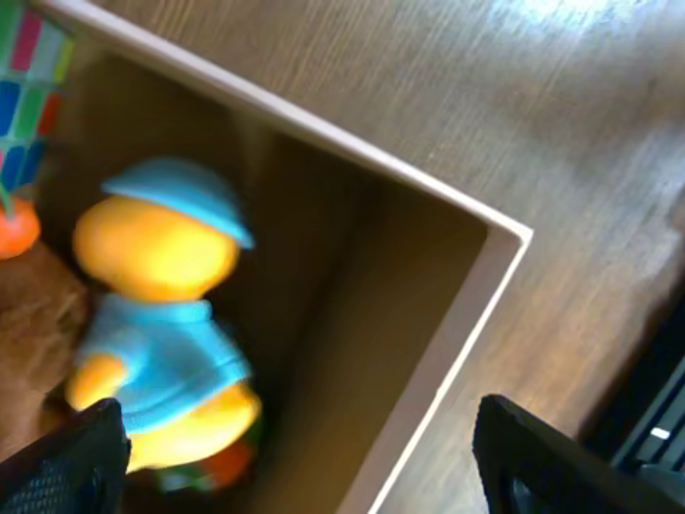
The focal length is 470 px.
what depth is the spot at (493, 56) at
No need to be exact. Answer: ~20 centimeters
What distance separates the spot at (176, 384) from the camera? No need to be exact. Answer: ~13 centimeters
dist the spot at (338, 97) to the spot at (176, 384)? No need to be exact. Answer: ~13 centimeters
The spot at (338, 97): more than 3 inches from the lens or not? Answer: yes
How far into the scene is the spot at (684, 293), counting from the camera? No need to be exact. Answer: ~28 centimeters
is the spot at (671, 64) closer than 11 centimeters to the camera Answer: no
